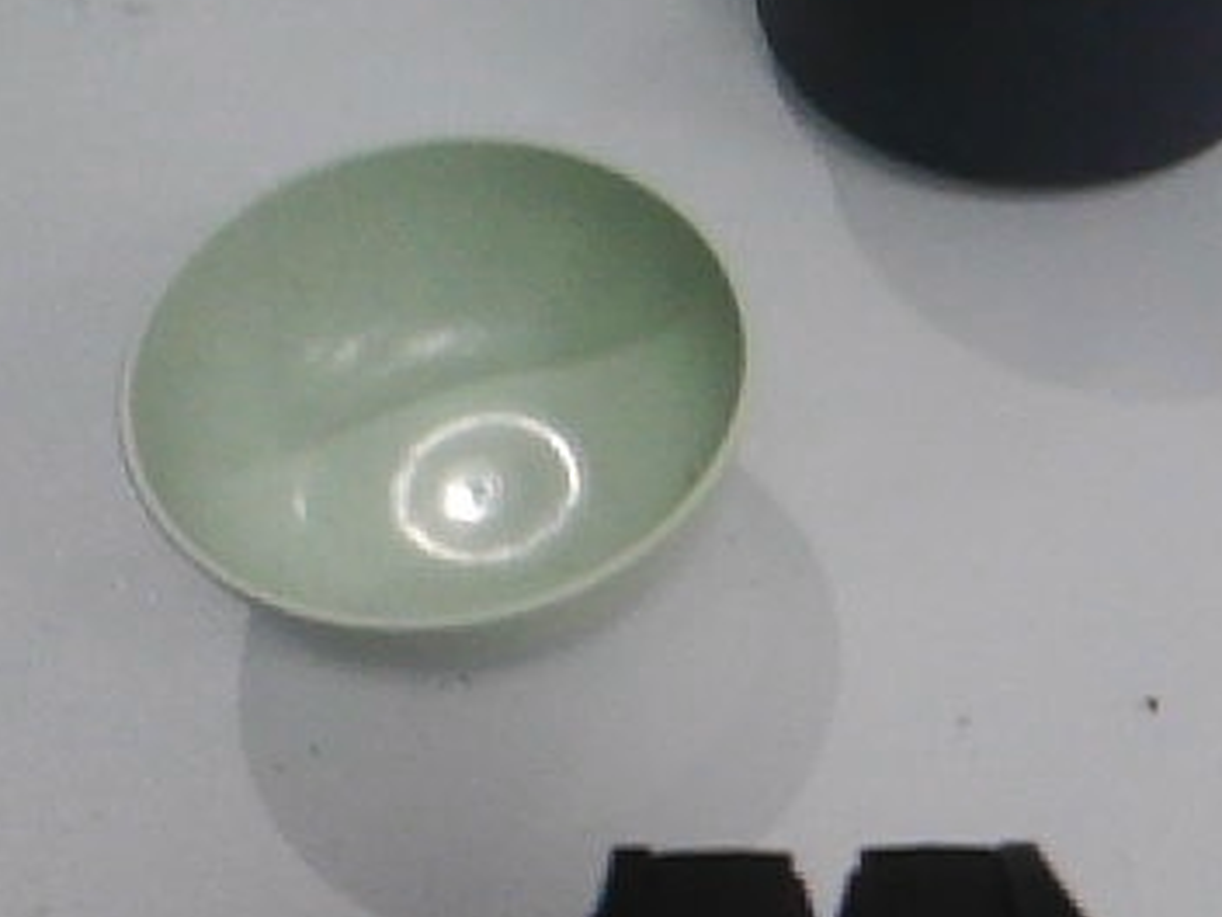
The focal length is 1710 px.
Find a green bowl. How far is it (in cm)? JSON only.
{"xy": [439, 383], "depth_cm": 43.3}
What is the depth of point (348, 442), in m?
0.424
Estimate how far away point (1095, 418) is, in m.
0.429
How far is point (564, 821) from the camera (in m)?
0.371
